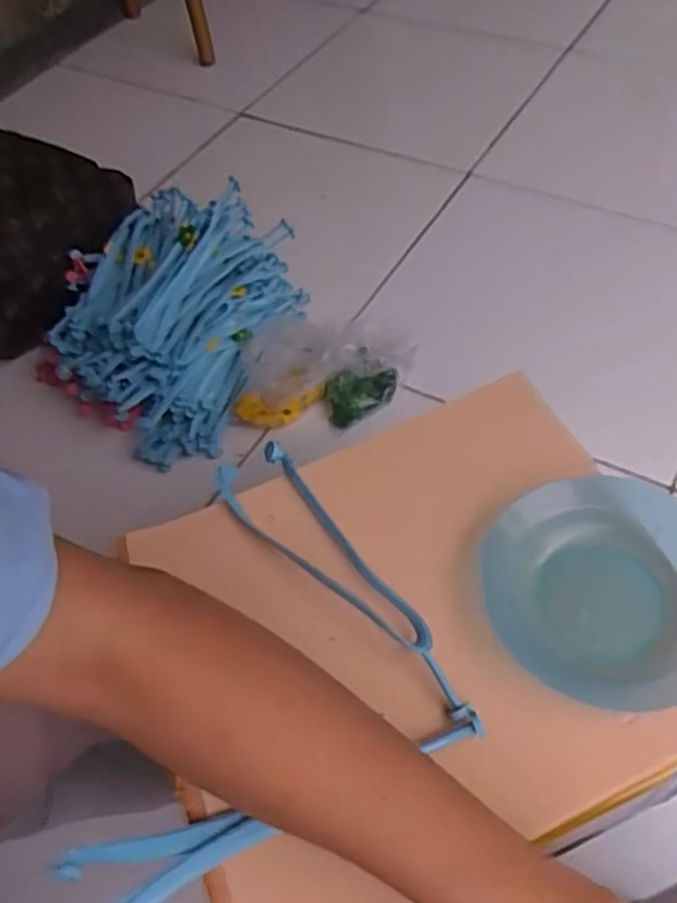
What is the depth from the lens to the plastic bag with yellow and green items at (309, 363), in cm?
80.7
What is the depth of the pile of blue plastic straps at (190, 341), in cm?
81.2
